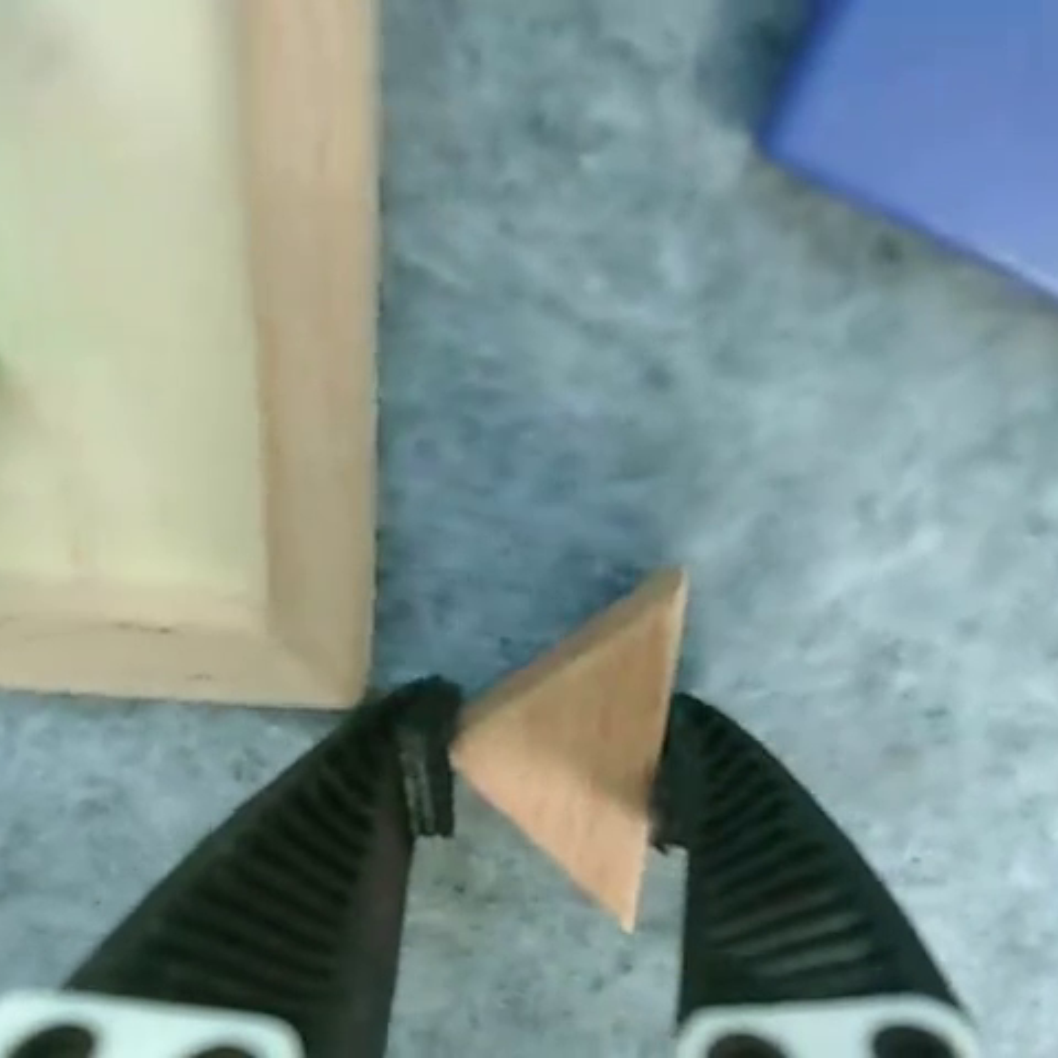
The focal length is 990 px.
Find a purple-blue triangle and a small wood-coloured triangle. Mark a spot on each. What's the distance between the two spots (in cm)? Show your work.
Purple-blue triangle: at (1015, 133), depth: about 8.0 cm
Small wood-coloured triangle: at (585, 748), depth: about 10.6 cm
Difference in the image plane: about 6.5 cm
Depth difference = 10.6 - 8.0 = 2.6 cm
Straight-line distance = sqrt(difference in the image plane^2 + depth difference^2) = sqrt(6.5^2 + 2.6^2) = 7.0 cm
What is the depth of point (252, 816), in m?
0.094
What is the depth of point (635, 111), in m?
0.087
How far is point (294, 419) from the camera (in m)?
0.095
